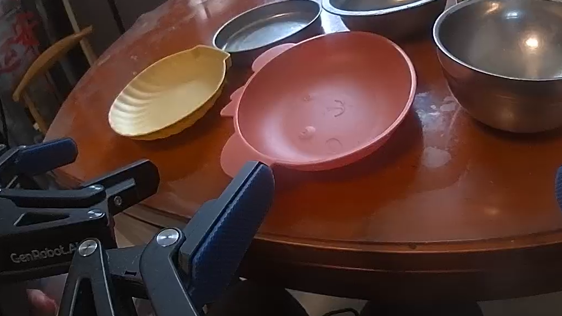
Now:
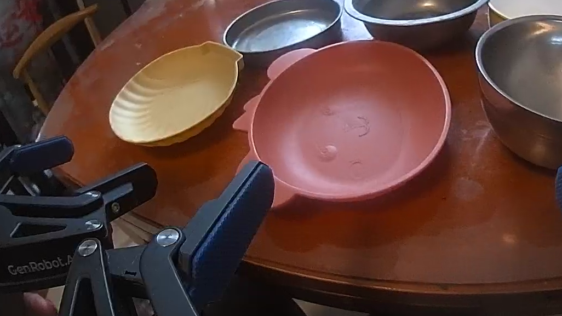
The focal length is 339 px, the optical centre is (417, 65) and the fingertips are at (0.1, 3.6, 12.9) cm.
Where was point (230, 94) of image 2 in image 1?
[219, 88]
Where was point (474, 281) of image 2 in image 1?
[442, 240]
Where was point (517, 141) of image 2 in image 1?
[481, 110]
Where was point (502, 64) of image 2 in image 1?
[462, 41]
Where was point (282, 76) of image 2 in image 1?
[265, 68]
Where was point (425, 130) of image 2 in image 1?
[395, 106]
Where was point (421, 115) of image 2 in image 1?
[393, 94]
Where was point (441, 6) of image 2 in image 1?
out of view
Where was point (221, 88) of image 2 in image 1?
[210, 85]
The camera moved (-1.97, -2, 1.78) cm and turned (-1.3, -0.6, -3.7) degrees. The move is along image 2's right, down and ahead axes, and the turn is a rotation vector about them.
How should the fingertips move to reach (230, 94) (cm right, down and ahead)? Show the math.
Same point in image 1: (219, 88)
Lens distortion: too large to triangulate
Estimated depth ≈ 23.3 cm
Right of the camera ≈ -14.5 cm
Down from the camera ≈ 2.2 cm
Offset = (right, down, depth) - fingertips = (-14.5, 2.2, 23.3) - (0.1, 3.6, 12.9) = (-14.6, -1.4, 10.4) cm
Would the fingertips close on that exact spot? no
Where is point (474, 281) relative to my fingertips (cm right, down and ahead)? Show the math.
Same point in image 1: (442, 240)
Lens distortion: too large to triangulate
Estimated depth ≈ 14.1 cm
Right of the camera ≈ 2.8 cm
Down from the camera ≈ 10.6 cm
Offset = (right, down, depth) - fingertips = (2.8, 10.6, 14.1) - (0.1, 3.6, 12.9) = (2.7, 7.0, 1.2) cm
Would the fingertips close on that exact spot? no
